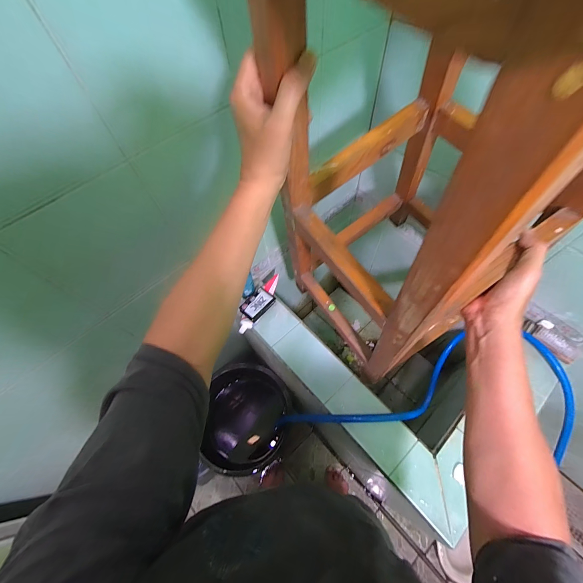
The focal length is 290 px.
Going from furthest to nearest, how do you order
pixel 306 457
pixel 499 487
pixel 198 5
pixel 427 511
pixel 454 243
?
pixel 306 457 → pixel 427 511 → pixel 198 5 → pixel 499 487 → pixel 454 243

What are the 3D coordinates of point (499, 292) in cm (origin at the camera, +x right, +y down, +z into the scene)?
(26.0, 0.1, 35.9)

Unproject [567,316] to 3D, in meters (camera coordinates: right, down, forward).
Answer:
(0.678, 0.063, 0.706)

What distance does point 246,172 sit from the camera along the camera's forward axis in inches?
11.98

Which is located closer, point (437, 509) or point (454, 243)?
point (454, 243)

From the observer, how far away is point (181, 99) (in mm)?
422

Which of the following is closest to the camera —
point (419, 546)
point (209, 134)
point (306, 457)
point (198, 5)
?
point (198, 5)

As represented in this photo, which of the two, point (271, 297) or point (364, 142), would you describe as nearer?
point (364, 142)

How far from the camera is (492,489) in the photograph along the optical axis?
0.322 m

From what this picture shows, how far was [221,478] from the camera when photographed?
1.349 m

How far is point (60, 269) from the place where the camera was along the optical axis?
20.29 inches

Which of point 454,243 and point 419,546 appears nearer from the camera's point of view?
point 454,243

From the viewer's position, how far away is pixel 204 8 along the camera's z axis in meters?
0.367

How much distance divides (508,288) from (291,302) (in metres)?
0.943

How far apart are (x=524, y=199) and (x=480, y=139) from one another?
3.2 cm

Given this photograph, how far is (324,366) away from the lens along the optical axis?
75.9 cm

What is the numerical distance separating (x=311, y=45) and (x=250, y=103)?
370mm

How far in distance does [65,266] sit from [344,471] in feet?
4.442

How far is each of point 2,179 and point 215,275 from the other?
0.363 m

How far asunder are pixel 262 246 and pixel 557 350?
81.5cm

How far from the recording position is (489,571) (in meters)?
0.288

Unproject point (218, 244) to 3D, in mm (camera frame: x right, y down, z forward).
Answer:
(-81, -51, 317)

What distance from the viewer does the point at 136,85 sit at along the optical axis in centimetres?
37.4
